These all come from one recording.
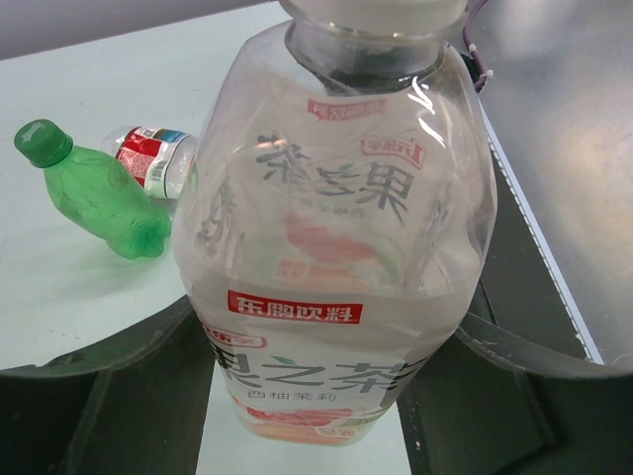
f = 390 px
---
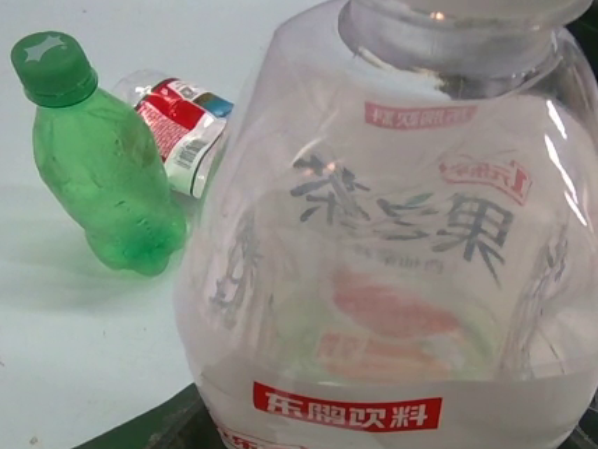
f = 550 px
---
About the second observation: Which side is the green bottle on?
left
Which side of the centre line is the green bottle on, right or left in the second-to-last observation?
left
